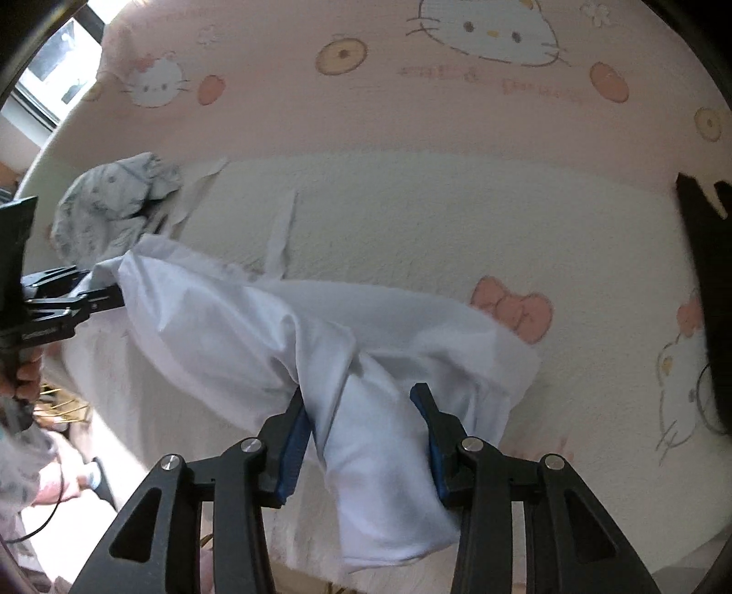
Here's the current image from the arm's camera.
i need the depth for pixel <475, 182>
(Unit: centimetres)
18.8 centimetres
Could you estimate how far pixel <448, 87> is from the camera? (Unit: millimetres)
201 millimetres
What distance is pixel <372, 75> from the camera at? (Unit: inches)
8.4 inches
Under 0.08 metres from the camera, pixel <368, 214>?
no
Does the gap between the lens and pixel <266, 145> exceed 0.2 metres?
yes
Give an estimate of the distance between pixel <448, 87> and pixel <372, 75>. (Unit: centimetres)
7.9 centimetres
